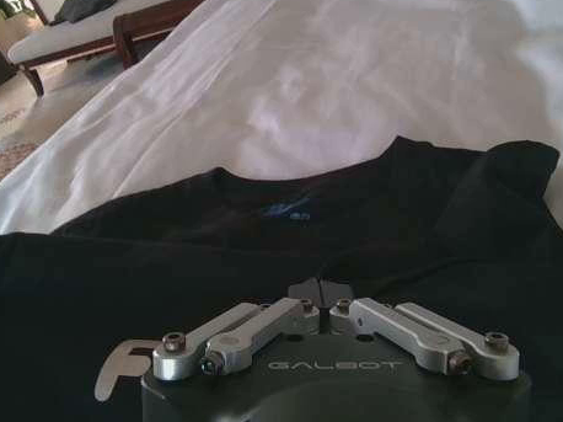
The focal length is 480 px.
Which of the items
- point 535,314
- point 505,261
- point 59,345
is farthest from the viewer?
point 59,345

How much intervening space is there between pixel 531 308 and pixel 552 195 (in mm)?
125

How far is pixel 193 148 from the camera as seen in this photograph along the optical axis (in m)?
0.51

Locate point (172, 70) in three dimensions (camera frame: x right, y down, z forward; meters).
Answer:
(-0.177, -0.230, 0.779)

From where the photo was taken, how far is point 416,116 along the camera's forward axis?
41.6 cm

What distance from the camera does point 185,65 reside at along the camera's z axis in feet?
2.53

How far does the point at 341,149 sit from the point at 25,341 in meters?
0.28

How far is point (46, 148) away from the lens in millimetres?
675

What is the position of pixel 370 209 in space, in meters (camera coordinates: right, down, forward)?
(0.068, -0.001, 0.363)

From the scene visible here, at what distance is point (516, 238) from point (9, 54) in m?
3.96

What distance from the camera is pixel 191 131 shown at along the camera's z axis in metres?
0.54

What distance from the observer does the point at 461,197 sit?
0.30 m

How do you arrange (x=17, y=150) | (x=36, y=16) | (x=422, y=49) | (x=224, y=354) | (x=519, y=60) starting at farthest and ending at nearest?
(x=36, y=16), (x=17, y=150), (x=422, y=49), (x=519, y=60), (x=224, y=354)

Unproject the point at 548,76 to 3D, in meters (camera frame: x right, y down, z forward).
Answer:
(0.228, -0.114, 0.396)

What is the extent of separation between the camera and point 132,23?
5.279 feet

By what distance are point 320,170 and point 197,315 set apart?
16.4 centimetres

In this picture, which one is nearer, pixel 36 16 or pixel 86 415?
pixel 86 415

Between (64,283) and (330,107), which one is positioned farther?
(330,107)

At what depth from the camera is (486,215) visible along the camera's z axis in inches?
11.04

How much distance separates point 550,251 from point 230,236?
0.730ft

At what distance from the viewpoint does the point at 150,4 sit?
114.83 inches

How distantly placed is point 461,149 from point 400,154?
1.87 inches

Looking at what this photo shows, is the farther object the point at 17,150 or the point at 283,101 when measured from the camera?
the point at 17,150
